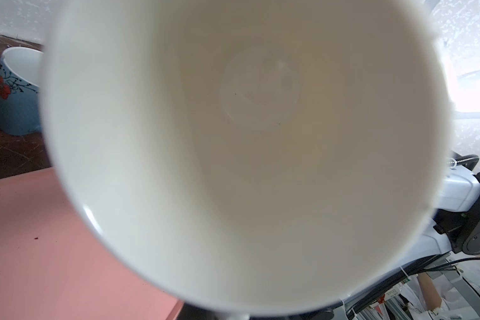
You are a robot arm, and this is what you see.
If this image were rotated 180 degrees, which side of the gripper would the blue mug be on, left or right?

right

If the pink tray located at <25, 265> were knocked straight sideways toward the farther of the photo's left and right edges, which edge would it head for, right or left?

right

Placing a thin print of this photo face up on a lightbox and looking down, which side would the blue mug appear on: right or left?

left

